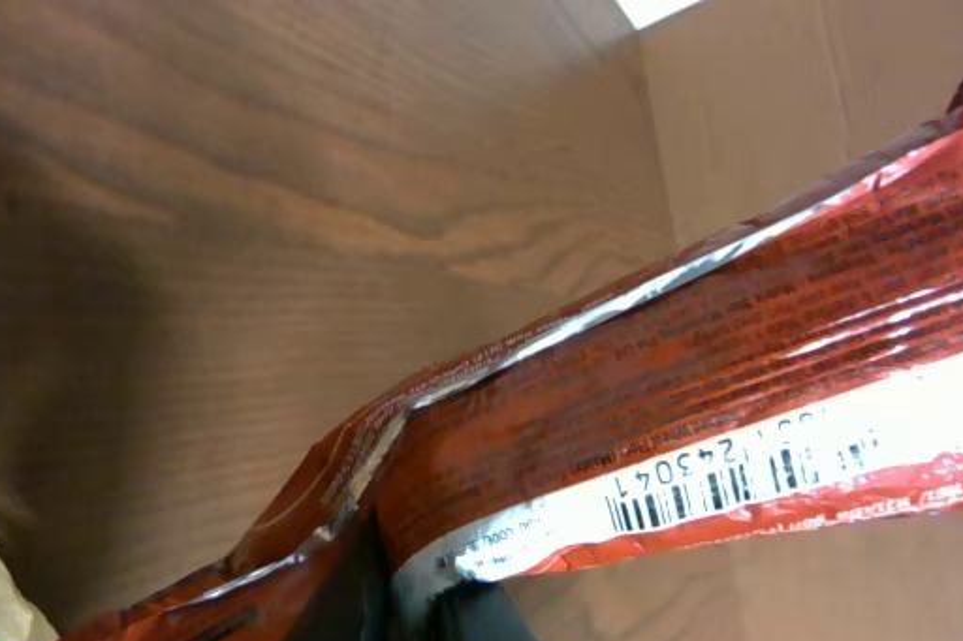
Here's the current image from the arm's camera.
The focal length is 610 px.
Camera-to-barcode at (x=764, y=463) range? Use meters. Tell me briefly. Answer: Maybe 0.066 metres.
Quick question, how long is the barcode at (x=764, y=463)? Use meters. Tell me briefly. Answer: 0.028 metres, roughly.
